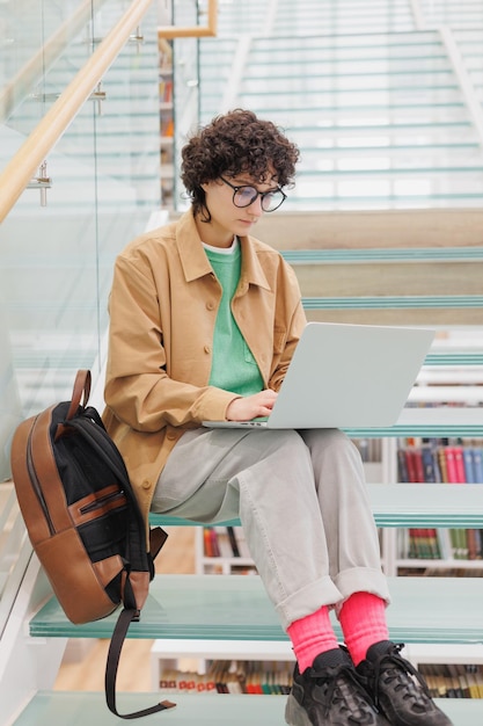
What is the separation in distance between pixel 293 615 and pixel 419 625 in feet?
1.18

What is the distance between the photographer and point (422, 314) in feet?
9.32

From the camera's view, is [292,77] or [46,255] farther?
[292,77]

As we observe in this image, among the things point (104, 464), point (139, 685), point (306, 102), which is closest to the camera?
point (104, 464)

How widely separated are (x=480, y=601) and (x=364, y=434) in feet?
1.76

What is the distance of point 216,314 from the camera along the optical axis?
190 centimetres

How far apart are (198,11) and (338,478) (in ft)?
11.8

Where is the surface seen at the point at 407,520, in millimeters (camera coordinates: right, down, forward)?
(330, 313, 1934)

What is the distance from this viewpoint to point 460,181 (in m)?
4.67

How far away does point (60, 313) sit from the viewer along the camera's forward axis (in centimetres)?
217

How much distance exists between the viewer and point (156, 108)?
3467mm

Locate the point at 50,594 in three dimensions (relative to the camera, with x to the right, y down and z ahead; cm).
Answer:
(-38, 45, 191)

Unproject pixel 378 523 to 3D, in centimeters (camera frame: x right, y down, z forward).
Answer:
(27, 32, 193)

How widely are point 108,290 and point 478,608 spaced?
4.37 ft

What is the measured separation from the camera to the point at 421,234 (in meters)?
3.04

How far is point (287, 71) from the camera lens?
18.6 feet

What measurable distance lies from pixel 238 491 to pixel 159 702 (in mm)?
423

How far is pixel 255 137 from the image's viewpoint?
182 cm

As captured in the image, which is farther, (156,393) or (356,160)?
(356,160)

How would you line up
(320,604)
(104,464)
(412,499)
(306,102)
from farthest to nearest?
(306,102) → (412,499) → (104,464) → (320,604)

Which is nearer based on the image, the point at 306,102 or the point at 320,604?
the point at 320,604

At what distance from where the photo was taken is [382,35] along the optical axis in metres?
5.75

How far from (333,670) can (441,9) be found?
637 centimetres
